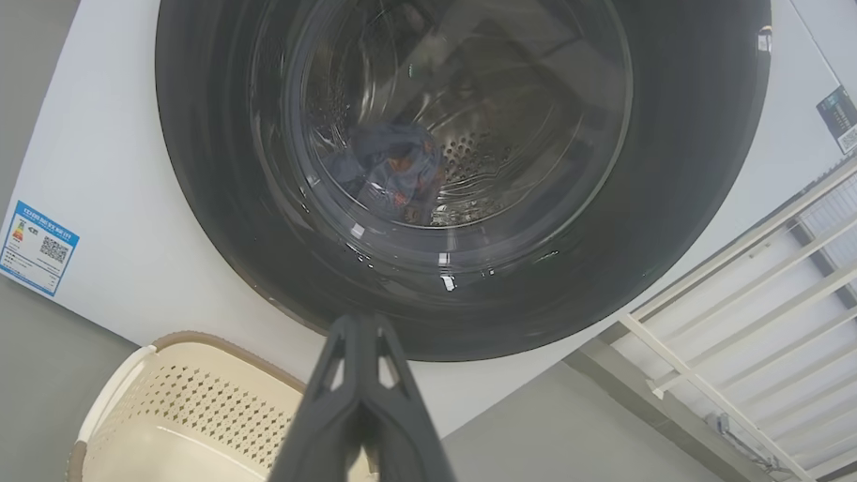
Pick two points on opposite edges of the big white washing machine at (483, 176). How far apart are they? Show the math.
Physical size ~ 73.7 cm
Edges: (19, 176), (818, 176)
Apparent size = 818 - 19 = 799 px
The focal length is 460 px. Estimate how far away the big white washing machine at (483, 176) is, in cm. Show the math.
Depth = focal length * physical size / apparent size = 460 * 73.7 / 799 = 42.4 cm
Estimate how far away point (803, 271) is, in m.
1.177
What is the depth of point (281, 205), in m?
0.412
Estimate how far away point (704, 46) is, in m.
0.318
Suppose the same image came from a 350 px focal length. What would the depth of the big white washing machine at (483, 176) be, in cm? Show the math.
Depth = focal length * physical size / apparent size = 350 * 73.7 / 799 = 32.3 cm
